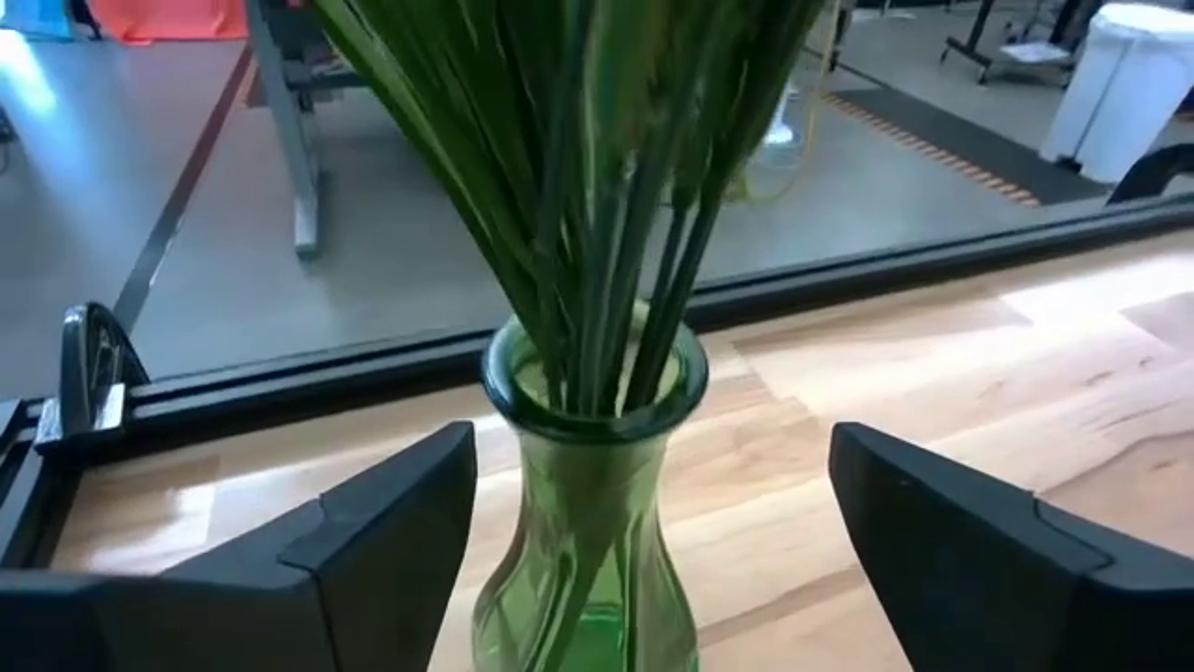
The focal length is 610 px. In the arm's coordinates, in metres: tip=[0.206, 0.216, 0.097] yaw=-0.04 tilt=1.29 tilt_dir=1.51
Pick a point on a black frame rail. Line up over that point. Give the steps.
Black frame rail: pixel (282, 381)
Spot straight below the gripper: (658, 447)
Gap right in the picture ≈ -0.139 m
Gap up in the picture ≈ 0.115 m
Picture right, in the arm's axes = (cos(yaw), sin(yaw)) = (cos(-0.04), sin(-0.04)) = (0.999, -0.040)
Picture up, in the arm's axes = (-sin(yaw), cos(yaw)) = (0.040, 0.999)
Move = gap right × picture right + gap up × picture up = -0.139 × (0.999, -0.040) + 0.115 × (0.040, 0.999) = (-0.134, 0.120) m
Goal = tip + move = (0.206, 0.216) + (-0.134, 0.120) = (0.072, 0.336) m
Distance to move = √((-0.134)² + 0.120²) = 0.180 m
Lined up before moving (within 0.02 m)? 0.180 ≥ 0.02, so no
